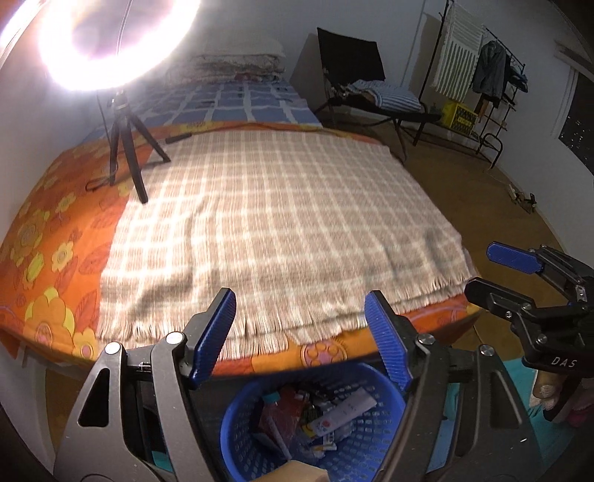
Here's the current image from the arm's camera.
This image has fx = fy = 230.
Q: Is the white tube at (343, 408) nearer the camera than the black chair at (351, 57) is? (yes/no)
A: Yes.
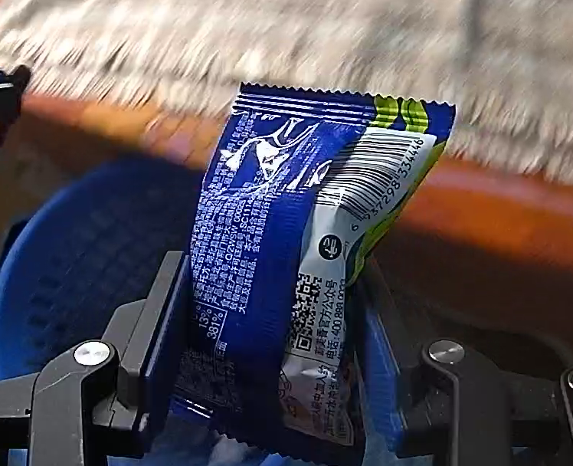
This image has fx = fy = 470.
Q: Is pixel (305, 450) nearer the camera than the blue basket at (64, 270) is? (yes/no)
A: Yes.
